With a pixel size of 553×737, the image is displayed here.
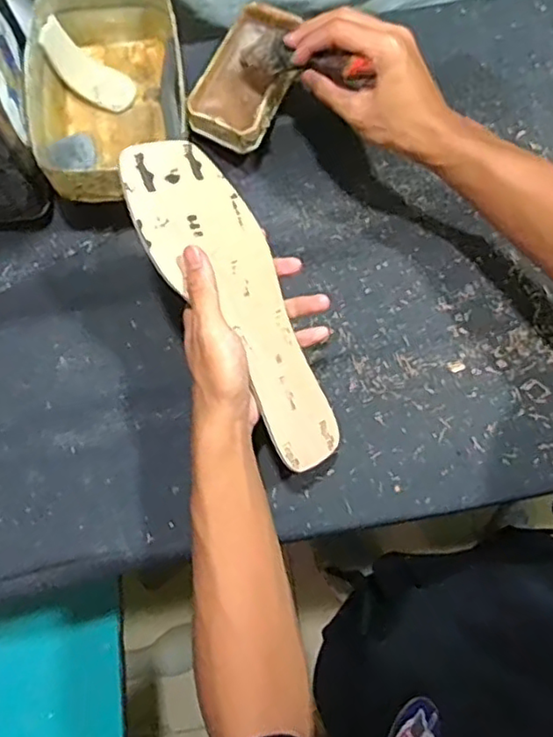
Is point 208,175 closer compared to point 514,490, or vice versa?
point 208,175

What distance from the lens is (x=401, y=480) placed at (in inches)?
20.59

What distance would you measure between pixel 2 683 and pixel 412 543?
847 millimetres

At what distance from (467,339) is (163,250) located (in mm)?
274

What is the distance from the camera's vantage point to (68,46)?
1.836ft

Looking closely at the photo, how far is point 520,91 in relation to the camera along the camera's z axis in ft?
1.98

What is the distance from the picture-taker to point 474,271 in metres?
0.56

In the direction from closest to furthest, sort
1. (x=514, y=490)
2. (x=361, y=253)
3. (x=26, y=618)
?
(x=514, y=490) < (x=361, y=253) < (x=26, y=618)

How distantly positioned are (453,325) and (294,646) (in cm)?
28.9

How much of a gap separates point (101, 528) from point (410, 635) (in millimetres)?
247

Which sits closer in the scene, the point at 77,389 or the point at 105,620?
the point at 77,389

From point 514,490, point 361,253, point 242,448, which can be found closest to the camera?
point 242,448

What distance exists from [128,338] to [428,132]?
0.947 ft

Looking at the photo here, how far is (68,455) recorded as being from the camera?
0.53m

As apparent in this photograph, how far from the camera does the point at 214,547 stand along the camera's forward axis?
42.2cm

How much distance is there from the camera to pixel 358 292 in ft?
1.82

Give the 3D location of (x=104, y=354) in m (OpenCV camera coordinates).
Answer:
(-0.146, -0.012, 0.542)

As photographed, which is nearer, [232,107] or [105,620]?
[232,107]

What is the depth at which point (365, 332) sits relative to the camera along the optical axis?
0.55 m

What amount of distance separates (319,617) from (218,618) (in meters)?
0.94

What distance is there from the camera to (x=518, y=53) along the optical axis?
605 mm

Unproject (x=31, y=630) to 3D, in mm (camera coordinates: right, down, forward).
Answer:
(-276, 294, 724)

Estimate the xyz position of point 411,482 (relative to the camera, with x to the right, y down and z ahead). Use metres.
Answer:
(0.109, 0.092, 0.522)
